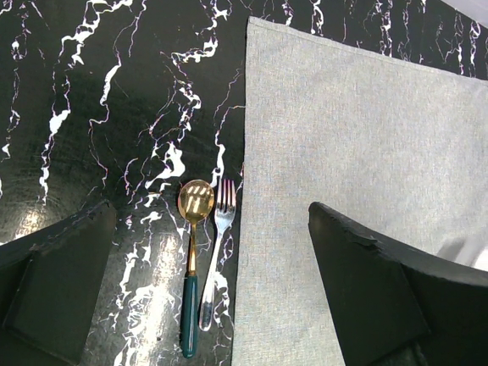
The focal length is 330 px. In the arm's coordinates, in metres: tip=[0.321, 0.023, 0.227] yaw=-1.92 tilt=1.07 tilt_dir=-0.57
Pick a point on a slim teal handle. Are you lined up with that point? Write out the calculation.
Slim teal handle: pixel (189, 325)
Going straight down, the gripper lands at: (141, 214)
Offset right in the picture ≈ 0.053 m
Offset up in the picture ≈ -0.116 m
Picture right, in the arm's axes = (cos(yaw), sin(yaw)) = (cos(-1.92), sin(-1.92)) = (-0.342, -0.940)
Picture up, in the arm's axes = (-sin(yaw), cos(yaw)) = (0.940, -0.342)
Move = offset right × picture right + offset up × picture up = 0.053 × (-0.342, -0.940) + (-0.116) × (0.940, -0.342) = (-0.127, -0.010) m
Target = tip + move = (0.321, 0.023) + (-0.127, -0.010) = (0.194, 0.013) m
Distance to move = √((-0.127)² + (-0.010)²) = 0.127 m
Lined up (within 0.02 m)? 0.127 ≥ 0.02, so no
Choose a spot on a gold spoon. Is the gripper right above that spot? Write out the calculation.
Gold spoon: pixel (196, 196)
Going straight down, the gripper lands at: (141, 214)
Offset right in the picture ≈ 0.054 m
Offset up in the picture ≈ 0.019 m
Picture right, in the arm's axes = (cos(yaw), sin(yaw)) = (cos(-1.92), sin(-1.92)) = (-0.342, -0.940)
Picture up, in the arm's axes = (-sin(yaw), cos(yaw)) = (0.940, -0.342)
Move = offset right × picture right + offset up × picture up = 0.054 × (-0.342, -0.940) + 0.019 × (0.940, -0.342) = (-0.001, -0.057) m
Target = tip + move = (0.321, 0.023) + (-0.001, -0.057) = (0.320, -0.034) m
Distance to move = √((-0.001)² + (-0.057)²) = 0.057 m
Lined up (within 0.02 m)? 0.057 ≥ 0.02, so no
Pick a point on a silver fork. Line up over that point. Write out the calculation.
Silver fork: pixel (225, 209)
Going straight down, the gripper lands at: (141, 214)
Offset right in the picture ≈ 0.093 m
Offset up in the picture ≈ 0.006 m
Picture right, in the arm's axes = (cos(yaw), sin(yaw)) = (cos(-1.92), sin(-1.92)) = (-0.342, -0.940)
Picture up, in the arm's axes = (-sin(yaw), cos(yaw)) = (0.940, -0.342)
Move = offset right × picture right + offset up × picture up = 0.093 × (-0.342, -0.940) + 0.006 × (0.940, -0.342) = (-0.026, -0.089) m
Target = tip + move = (0.321, 0.023) + (-0.026, -0.089) = (0.295, -0.066) m
Distance to move = √((-0.026)² + (-0.089)²) = 0.093 m
Lined up before moving (within 0.02 m)? 0.093 ≥ 0.02, so no
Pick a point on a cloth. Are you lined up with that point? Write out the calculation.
Cloth: pixel (375, 136)
Going straight down, the gripper lands at: (141, 214)
Offset right in the picture ≈ 0.331 m
Offset up in the picture ≈ 0.115 m
Picture right, in the arm's axes = (cos(yaw), sin(yaw)) = (cos(-1.92), sin(-1.92)) = (-0.342, -0.940)
Picture up, in the arm's axes = (-sin(yaw), cos(yaw)) = (0.940, -0.342)
Move = offset right × picture right + offset up × picture up = 0.331 × (-0.342, -0.940) + 0.115 × (0.940, -0.342) = (-0.005, -0.350) m
Target = tip + move = (0.321, 0.023) + (-0.005, -0.350) = (0.316, -0.327) m
Distance to move = √((-0.005)² + (-0.350)²) = 0.350 m
Lined up (within 0.02 m)? 0.350 ≥ 0.02, so no
